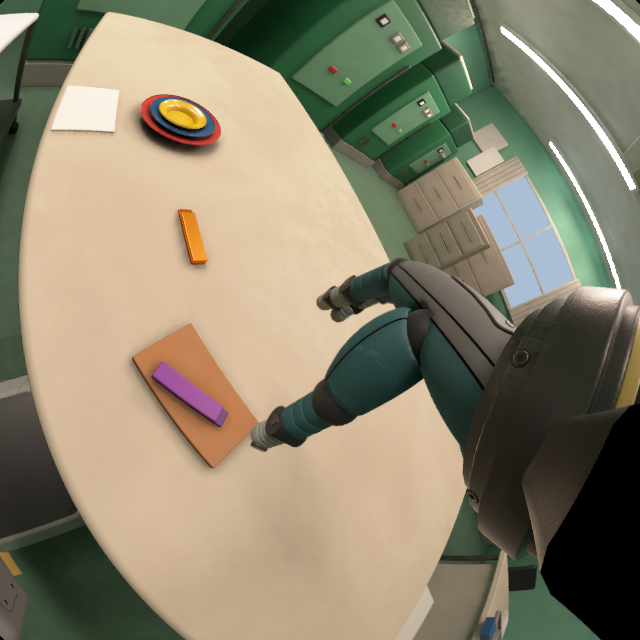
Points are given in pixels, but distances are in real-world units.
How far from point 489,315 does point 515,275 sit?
585.7cm

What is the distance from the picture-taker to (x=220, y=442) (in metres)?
0.25

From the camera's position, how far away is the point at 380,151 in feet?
11.74

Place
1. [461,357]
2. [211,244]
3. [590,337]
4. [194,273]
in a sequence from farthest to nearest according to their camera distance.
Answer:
[211,244] > [194,273] > [461,357] > [590,337]

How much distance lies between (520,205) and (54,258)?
20.124 feet

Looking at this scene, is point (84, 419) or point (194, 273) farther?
point (194, 273)

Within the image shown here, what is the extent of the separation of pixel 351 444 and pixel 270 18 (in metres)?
3.25

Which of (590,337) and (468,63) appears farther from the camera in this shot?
(468,63)

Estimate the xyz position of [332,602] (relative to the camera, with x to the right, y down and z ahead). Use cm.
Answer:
(1.9, 42.0, 24.5)

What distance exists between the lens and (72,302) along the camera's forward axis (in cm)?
19.0

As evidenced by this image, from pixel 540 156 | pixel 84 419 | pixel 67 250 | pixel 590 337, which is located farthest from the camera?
pixel 540 156

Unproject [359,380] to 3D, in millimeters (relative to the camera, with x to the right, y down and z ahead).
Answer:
(12, 18, 80)

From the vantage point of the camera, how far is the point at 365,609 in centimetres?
26.9

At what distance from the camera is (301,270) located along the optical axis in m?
0.47

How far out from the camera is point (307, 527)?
0.939ft

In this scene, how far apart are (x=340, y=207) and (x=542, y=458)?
744 millimetres

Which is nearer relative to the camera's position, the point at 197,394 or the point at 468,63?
the point at 197,394

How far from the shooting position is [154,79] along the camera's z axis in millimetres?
343

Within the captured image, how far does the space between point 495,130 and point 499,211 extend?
72.41 inches

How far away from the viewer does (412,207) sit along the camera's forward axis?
450.3cm

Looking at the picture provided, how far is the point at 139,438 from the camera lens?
0.20 metres

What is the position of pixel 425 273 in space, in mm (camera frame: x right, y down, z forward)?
(38, -17, 91)

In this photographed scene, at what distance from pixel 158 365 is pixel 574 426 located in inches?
11.38
